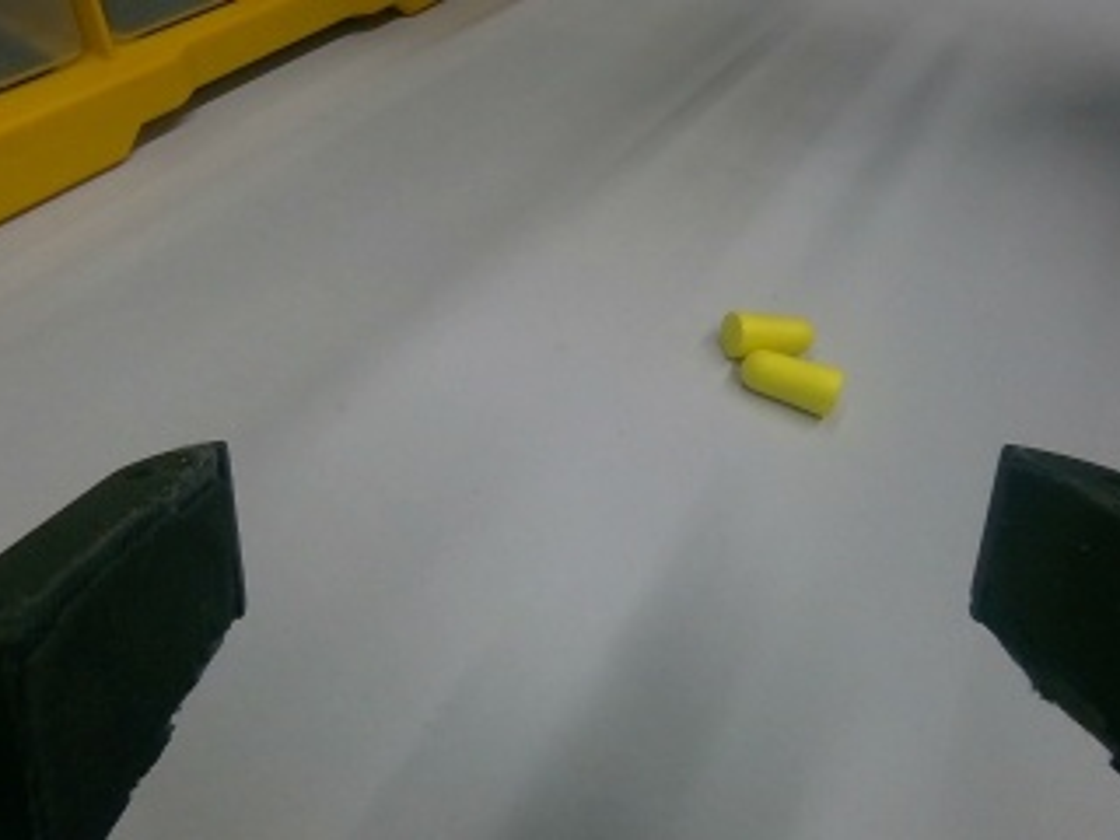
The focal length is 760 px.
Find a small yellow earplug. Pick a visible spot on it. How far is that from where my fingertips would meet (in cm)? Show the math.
Where the fingertips would meet: pixel (604, 470), depth ≈ 11.4 cm
Small yellow earplug: pixel (782, 376), depth ≈ 19.4 cm
Ahead = object depth − fingertip depth = 19.4 − 11.4 = 8.0 cm
Right of the fingertips ≈ 5.2 cm
Down from the fingertips ≈ -1.9 cm
Distance = √(ahead² + right² + down²) = √(8.0² + 5.2² + (-1.9)²) = 9.7 cm
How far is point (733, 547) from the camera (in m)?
0.172
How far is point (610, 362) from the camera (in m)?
0.203
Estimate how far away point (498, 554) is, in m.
0.164
